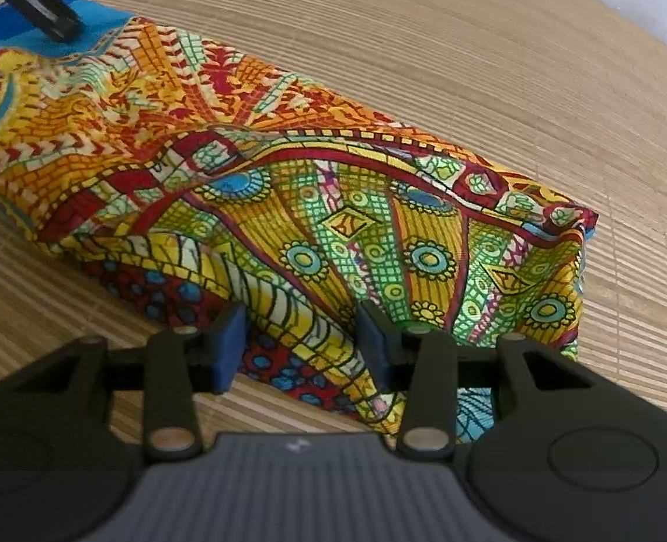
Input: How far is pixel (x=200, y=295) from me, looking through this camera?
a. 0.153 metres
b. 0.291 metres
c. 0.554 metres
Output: a
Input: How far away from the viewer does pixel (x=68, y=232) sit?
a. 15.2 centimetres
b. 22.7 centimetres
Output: a
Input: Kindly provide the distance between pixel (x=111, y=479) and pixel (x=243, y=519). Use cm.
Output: 2.0 centimetres
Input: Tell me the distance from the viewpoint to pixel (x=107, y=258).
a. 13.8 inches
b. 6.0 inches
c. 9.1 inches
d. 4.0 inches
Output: b
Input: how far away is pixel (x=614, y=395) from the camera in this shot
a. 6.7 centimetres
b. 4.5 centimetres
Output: a
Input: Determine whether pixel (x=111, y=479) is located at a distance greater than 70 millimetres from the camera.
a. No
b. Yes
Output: a
